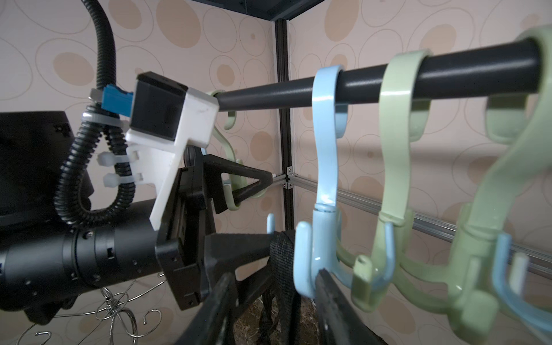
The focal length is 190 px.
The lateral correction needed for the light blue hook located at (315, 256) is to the right.
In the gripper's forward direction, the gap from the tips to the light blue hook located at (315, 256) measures 9 mm.
